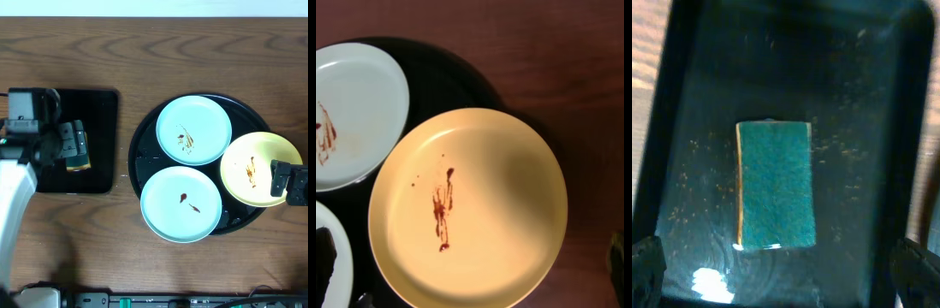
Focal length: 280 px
So which is further, the sponge at <776, 185> or the spot at pixel <781, 19>?

The spot at pixel <781, 19>.

Tell me the distance from the viewpoint to the spot at pixel <707, 284>. Roughly is fine.

21 cm.

Find out if the spot at pixel <880, 114> is farther than 10 cm from the camera
Answer yes or no.

Yes.

